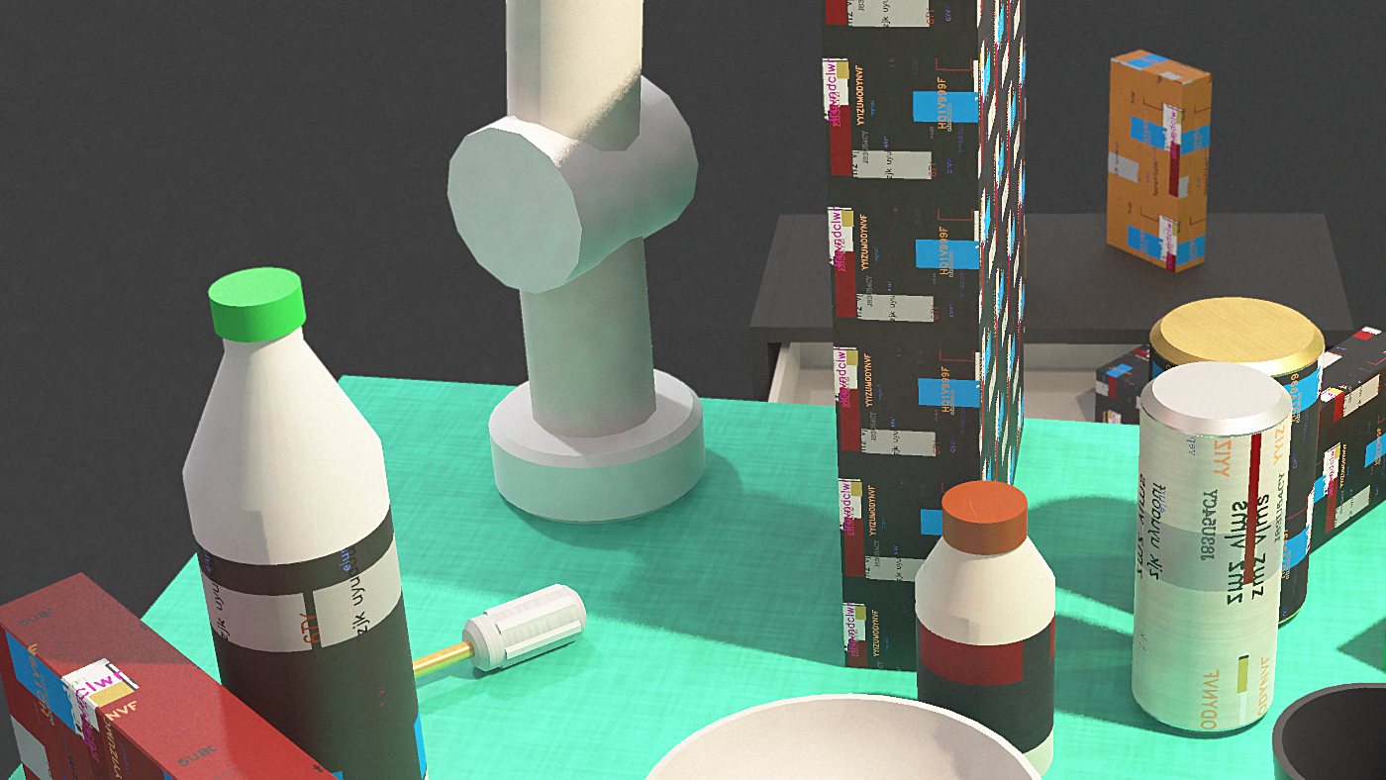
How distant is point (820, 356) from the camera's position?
227.4 centimetres

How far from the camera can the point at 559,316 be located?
3.289ft

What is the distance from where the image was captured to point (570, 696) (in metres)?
0.91

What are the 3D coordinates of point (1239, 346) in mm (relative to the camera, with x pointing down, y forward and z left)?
(-16, 877, -209)

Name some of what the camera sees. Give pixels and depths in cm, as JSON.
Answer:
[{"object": "bottle", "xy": [989, 620], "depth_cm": 80.6}, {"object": "screwdriver", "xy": [514, 632], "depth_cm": 92.2}]

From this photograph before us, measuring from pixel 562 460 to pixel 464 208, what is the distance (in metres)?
0.12

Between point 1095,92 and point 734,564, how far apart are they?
3.18m

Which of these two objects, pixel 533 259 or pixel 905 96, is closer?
pixel 905 96

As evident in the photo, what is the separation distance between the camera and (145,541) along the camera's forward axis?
2.84 m

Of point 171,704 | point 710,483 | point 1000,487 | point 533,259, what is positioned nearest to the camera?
point 171,704

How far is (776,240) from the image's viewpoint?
2.33 meters

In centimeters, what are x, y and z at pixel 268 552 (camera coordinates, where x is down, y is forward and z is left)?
(5.4, 76.4, 14.1)

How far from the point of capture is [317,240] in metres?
3.66

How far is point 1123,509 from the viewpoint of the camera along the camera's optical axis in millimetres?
1013

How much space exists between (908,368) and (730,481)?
0.728ft

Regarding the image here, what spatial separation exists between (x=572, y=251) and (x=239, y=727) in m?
0.29

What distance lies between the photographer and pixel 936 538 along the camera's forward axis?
2.888 feet

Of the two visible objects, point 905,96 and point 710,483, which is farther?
point 710,483
